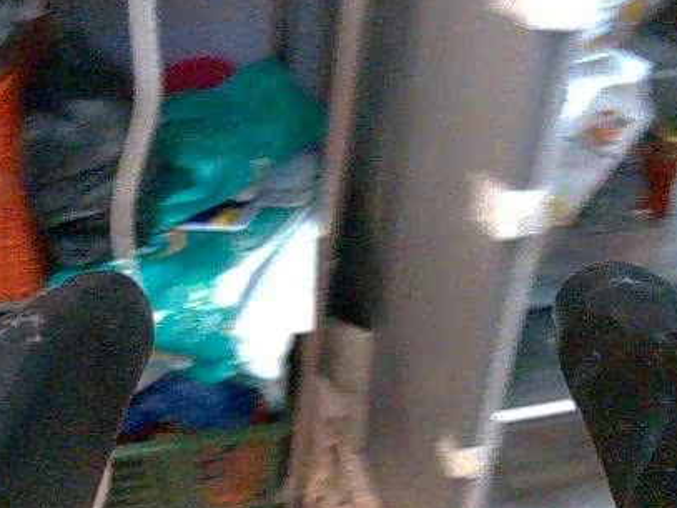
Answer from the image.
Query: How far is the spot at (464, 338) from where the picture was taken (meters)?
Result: 0.589 m
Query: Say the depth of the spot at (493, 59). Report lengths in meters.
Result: 0.480 m
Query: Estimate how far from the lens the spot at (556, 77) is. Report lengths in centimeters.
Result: 42.8 cm
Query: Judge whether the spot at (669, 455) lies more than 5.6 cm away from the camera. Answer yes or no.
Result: Yes
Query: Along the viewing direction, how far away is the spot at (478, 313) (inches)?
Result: 22.0 in
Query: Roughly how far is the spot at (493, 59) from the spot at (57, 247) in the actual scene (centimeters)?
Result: 42.1 cm
